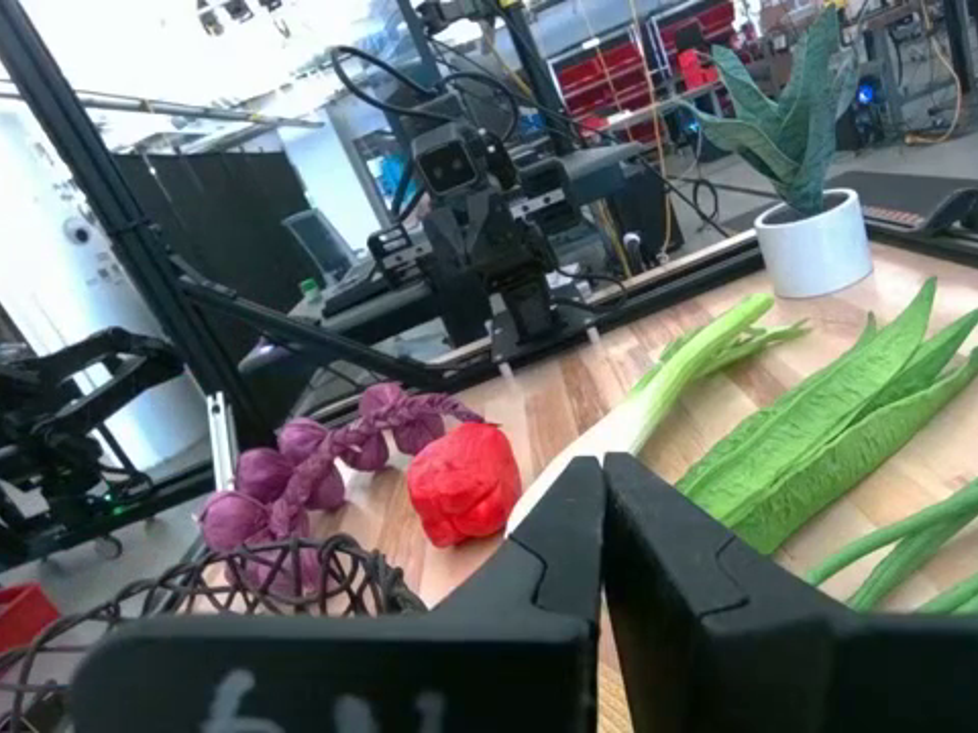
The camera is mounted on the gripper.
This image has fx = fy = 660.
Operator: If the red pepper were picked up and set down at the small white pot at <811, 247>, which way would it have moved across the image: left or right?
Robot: right
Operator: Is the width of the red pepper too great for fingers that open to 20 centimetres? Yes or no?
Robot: no
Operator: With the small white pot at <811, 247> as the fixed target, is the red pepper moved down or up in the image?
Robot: up
